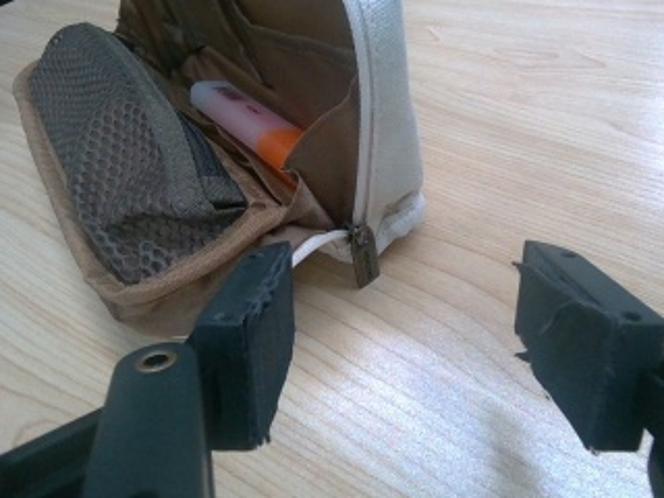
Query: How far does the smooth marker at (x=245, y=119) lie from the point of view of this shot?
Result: 220 mm or so.
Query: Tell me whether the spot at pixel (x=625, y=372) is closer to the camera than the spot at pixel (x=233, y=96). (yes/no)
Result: yes
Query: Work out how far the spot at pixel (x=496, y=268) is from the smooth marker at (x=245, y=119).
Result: ~136 mm
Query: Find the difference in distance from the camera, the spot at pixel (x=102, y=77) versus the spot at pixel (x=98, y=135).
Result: Something like 30 mm.
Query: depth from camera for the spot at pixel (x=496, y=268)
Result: I'd say 161 mm.
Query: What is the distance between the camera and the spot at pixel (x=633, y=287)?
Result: Close to 144 mm.
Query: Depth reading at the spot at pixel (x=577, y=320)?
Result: Roughly 73 mm from the viewpoint.
